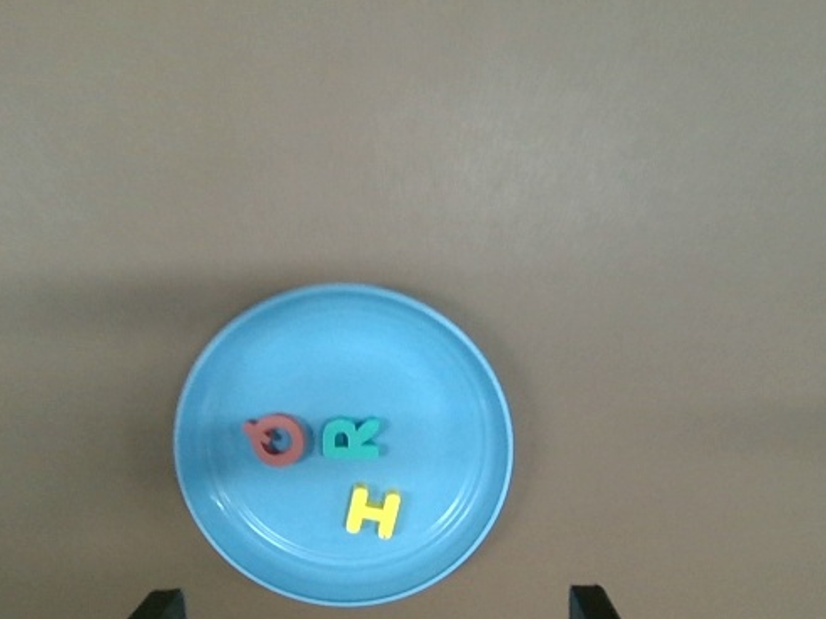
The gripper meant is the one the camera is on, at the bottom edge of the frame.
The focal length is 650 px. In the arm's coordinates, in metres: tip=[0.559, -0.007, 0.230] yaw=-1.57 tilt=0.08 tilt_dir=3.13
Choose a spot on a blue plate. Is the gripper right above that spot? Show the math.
Blue plate: pixel (436, 372)
Going straight down, the gripper lands at: (400, 382)
Offset right in the image ≈ 0.021 m
Offset up in the image ≈ 0.006 m
Image right, in the arm's axes = (cos(yaw), sin(yaw)) = (cos(-1.57), sin(-1.57)) = (0.001, -1.000)
Image up, in the arm's axes = (-sin(yaw), cos(yaw)) = (1.000, 0.001)
Move = offset right × image right + offset up × image up = 0.021 × (0.001, -1.000) + 0.006 × (1.000, 0.001) = (0.006, -0.021) m
Goal = tip + move = (0.559, -0.007) + (0.006, -0.021) = (0.565, -0.028) m
Length of the move = √(0.006² + (-0.021)²) = 0.022 m
Lined up (within 0.02 m)? 0.022 ≥ 0.02, so no
